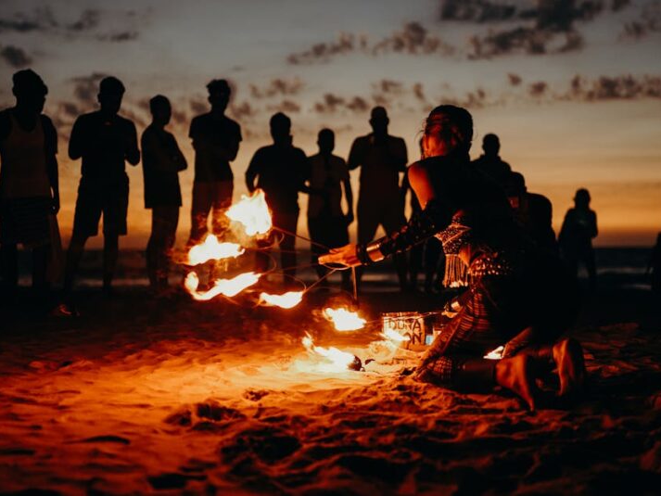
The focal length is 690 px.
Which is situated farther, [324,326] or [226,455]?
[324,326]

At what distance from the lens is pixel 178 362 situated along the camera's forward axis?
5.32 metres

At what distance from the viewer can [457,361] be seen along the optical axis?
424 cm

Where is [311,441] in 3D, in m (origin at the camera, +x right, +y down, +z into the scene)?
(-0.09, 0.94, 3.36)

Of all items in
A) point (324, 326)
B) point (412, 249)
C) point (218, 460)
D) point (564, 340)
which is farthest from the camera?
point (412, 249)

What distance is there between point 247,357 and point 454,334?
78.4 inches

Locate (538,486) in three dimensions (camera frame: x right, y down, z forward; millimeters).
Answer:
(835, 958, 2771)

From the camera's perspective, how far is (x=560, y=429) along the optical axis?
11.2 ft

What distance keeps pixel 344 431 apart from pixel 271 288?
21.4 feet

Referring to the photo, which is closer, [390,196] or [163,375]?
[163,375]

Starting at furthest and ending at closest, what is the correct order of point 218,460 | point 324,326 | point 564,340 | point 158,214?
1. point 158,214
2. point 324,326
3. point 564,340
4. point 218,460

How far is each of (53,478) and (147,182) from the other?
19.9 feet

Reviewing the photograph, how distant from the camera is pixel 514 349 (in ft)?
13.6

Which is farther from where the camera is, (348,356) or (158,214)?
(158,214)

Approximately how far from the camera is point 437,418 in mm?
3659

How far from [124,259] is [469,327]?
40.2 metres

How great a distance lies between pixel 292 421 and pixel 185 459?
2.29ft

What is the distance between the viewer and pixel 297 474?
297 centimetres

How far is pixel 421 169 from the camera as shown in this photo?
163 inches

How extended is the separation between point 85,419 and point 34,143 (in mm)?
4676

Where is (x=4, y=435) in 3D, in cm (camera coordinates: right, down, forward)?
(-163, 94, 349)

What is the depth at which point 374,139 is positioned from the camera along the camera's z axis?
9556 mm

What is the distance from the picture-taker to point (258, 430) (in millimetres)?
3466
